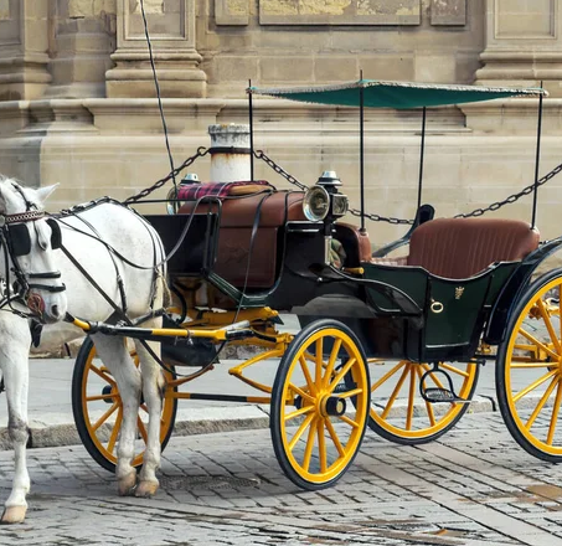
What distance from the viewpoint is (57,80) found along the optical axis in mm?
17155

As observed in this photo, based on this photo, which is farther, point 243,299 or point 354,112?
point 354,112

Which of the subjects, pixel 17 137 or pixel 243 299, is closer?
pixel 243 299

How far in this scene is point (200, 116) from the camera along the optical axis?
55.4 ft

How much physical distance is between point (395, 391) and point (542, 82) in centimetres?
818

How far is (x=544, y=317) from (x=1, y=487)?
3.19 m

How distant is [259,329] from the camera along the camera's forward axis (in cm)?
862

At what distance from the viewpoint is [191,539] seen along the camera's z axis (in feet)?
21.9

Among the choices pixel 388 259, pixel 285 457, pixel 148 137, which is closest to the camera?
pixel 285 457

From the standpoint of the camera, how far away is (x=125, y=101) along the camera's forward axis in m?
16.7

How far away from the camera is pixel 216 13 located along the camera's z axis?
16972mm

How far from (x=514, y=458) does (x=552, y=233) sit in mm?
8117

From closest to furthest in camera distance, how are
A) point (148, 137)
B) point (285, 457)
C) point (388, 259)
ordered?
point (285, 457), point (388, 259), point (148, 137)

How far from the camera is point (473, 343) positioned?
9049 mm

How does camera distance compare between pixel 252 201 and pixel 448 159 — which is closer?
pixel 252 201

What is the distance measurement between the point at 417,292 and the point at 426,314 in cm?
13

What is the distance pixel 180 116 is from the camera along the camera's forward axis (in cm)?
1686

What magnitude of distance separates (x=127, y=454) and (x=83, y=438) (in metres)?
0.54

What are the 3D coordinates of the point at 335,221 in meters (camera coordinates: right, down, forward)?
(0.29, -0.28, 8.56)

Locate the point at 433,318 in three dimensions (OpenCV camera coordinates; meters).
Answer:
(0.84, 0.25, 8.81)

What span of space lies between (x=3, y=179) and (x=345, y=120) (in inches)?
397

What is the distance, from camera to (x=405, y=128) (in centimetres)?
1699

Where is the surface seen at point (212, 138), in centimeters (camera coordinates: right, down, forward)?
(-64, -126, 1486)
